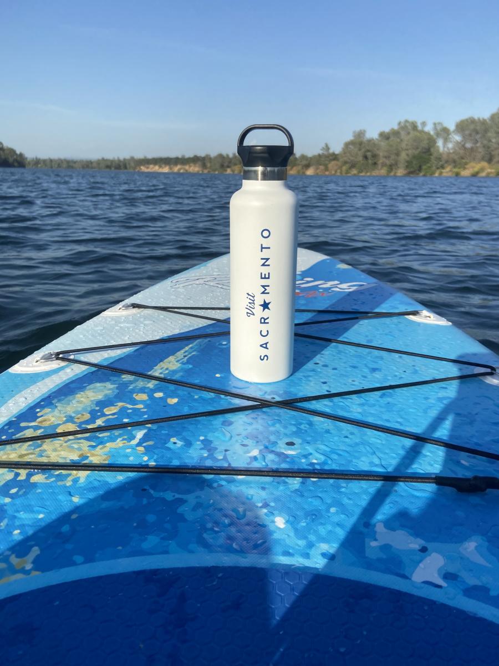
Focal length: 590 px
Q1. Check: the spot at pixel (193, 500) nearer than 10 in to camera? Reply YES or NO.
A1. NO

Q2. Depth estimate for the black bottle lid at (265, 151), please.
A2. 24.7 in from the camera.

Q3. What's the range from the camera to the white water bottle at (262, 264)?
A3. Roughly 26.3 in from the viewpoint.

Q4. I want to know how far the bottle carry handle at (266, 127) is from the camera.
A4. It's 26.1 in away.

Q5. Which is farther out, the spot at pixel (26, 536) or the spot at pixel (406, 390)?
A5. The spot at pixel (406, 390) sits farther back.

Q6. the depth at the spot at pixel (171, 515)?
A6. About 21.2 in.

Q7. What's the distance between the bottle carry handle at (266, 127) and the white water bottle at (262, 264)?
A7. That's roughly 6.1 in.

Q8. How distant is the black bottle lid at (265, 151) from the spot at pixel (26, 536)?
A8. approx 17.4 in

